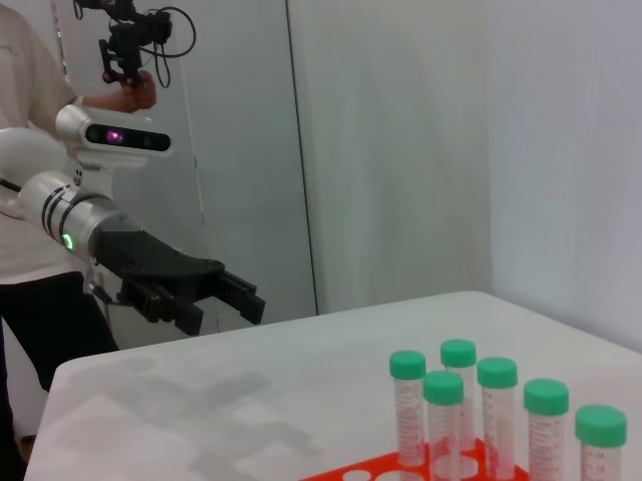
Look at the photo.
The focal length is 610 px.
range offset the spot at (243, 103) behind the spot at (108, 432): 1.393 metres.
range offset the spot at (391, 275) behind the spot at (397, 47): 0.200 metres.
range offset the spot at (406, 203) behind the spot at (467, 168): 0.242 metres.
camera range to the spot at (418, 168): 1.188 metres.
